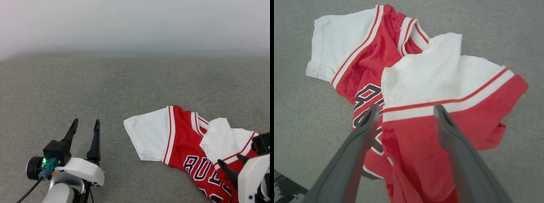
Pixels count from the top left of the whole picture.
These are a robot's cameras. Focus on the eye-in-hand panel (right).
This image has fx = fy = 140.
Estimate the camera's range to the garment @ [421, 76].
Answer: That's 0.166m.
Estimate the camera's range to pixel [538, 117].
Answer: That's 0.171m.
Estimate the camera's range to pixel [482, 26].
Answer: That's 0.213m.
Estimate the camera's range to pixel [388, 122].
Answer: That's 0.145m.
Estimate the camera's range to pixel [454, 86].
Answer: That's 0.164m.
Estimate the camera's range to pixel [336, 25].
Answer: That's 0.236m.
